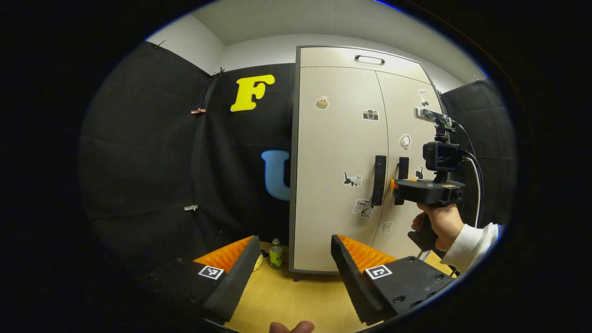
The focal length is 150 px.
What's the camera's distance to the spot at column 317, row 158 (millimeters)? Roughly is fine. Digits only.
398
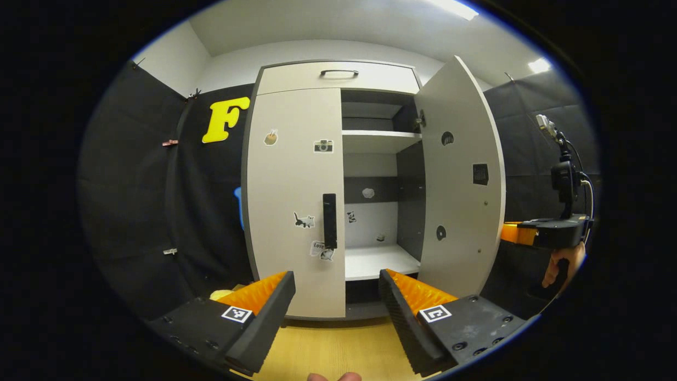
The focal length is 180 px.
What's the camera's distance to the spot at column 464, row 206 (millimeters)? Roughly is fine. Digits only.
282
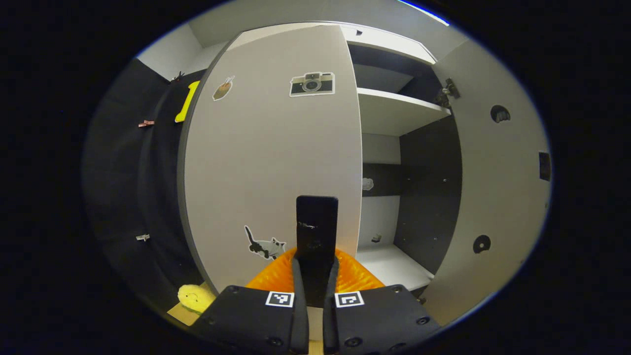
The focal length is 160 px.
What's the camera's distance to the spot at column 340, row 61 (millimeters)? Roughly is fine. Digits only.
156
